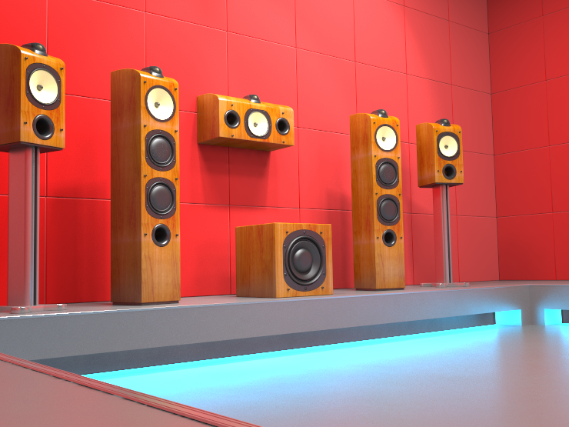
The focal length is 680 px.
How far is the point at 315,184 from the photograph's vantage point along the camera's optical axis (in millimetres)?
4246

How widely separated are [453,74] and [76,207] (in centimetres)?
310

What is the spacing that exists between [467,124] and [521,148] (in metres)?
0.46

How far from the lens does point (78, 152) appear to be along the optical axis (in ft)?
11.0

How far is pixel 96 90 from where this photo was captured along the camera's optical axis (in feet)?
11.3

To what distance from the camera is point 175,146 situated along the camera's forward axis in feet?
10.1

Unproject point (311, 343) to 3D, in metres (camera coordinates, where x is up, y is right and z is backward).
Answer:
(-0.64, 0.14, -3.38)

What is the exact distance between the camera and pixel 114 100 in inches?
122

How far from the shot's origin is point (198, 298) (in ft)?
11.2

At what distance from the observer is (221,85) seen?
388 centimetres

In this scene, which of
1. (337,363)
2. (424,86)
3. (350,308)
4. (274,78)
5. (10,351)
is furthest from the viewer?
(424,86)

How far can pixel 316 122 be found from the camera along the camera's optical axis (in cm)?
429

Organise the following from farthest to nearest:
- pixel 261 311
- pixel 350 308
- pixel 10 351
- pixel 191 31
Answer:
1. pixel 191 31
2. pixel 350 308
3. pixel 261 311
4. pixel 10 351

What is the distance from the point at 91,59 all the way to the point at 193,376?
174 centimetres

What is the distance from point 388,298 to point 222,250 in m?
0.97

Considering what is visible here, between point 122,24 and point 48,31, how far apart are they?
15.3 inches

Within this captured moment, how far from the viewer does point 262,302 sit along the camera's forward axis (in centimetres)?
298

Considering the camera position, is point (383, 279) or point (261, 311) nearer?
point (261, 311)

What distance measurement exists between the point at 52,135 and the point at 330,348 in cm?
157

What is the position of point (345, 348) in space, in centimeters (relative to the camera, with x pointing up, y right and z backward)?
(-65, 30, -328)

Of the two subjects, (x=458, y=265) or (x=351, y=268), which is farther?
(x=458, y=265)

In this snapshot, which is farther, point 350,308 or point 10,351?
point 350,308

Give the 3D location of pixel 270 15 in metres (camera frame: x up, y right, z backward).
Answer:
(1.20, -0.08, -4.13)
